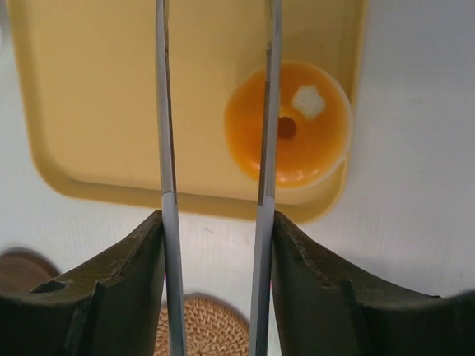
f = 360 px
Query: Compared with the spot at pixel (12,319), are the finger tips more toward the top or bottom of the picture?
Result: top
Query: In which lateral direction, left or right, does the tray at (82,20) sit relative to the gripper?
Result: left
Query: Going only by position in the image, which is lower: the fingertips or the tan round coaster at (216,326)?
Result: the tan round coaster at (216,326)
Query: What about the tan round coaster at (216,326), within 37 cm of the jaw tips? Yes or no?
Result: yes
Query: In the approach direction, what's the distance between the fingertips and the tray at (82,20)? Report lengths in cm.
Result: 14.2 cm
